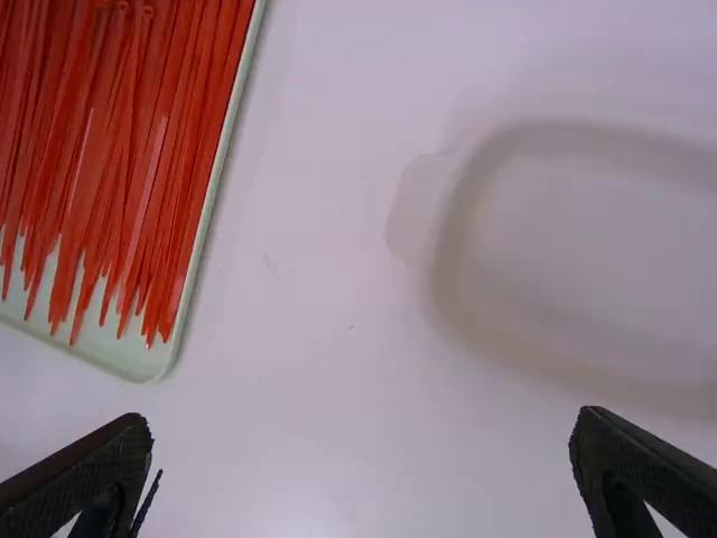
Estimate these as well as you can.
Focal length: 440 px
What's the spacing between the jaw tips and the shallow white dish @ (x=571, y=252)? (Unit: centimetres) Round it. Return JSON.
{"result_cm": 21}
